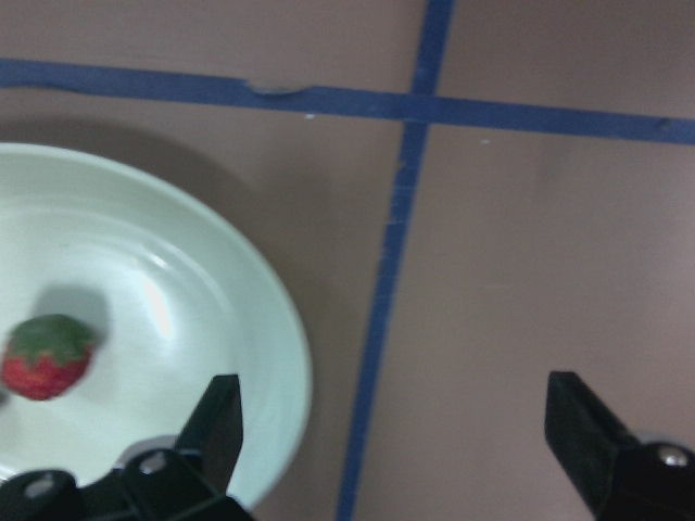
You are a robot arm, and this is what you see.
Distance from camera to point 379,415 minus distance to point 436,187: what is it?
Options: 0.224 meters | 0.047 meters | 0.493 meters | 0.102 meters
0.047 meters
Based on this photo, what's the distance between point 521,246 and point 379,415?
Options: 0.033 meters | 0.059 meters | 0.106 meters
0.106 meters
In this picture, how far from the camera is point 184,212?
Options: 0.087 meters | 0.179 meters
0.179 meters
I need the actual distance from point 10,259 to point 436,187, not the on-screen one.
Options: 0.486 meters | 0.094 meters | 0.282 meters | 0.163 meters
0.163 meters
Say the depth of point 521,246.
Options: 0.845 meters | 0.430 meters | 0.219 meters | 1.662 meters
0.219 meters
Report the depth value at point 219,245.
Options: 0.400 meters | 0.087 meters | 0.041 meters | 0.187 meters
0.187 meters
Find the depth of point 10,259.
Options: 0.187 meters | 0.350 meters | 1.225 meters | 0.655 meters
0.187 meters
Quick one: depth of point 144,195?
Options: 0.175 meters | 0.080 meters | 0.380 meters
0.175 meters
